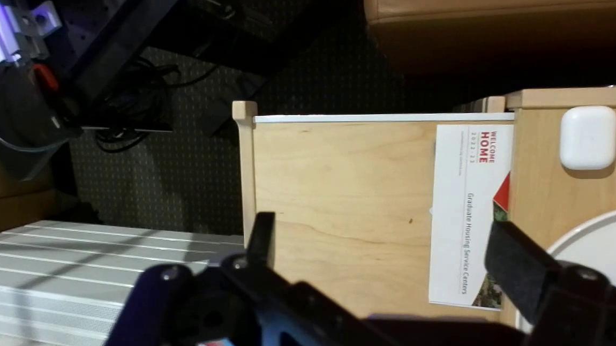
A grasp on the white paper leaflet requires a jaw opening of about seven centimetres.
End to end, the white paper leaflet spans about twenty-two centimetres.
A straight line from the flat wooden pull-out tray at (346,177) to the white paper leaflet at (450,215) would be thirteen centimetres long.
